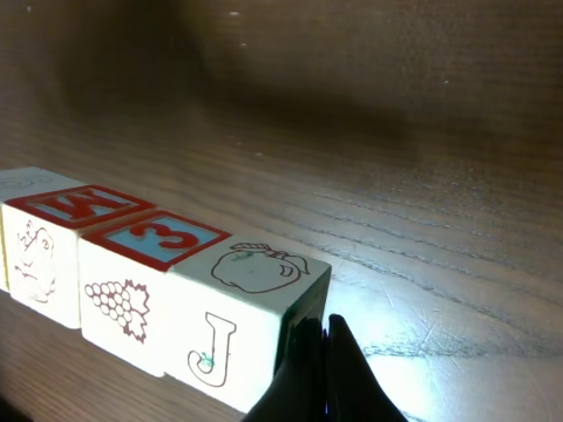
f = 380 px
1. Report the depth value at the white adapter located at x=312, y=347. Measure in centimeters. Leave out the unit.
not in frame
2. Please tell me the depth of the spot at x=517, y=122 as seen from the camera. Measure in centimeters. Leave out the unit.
14.7
3. checking depth order, the spot at x=416, y=183 or the spot at x=59, y=66 nearer the camera?
spot at x=416, y=183
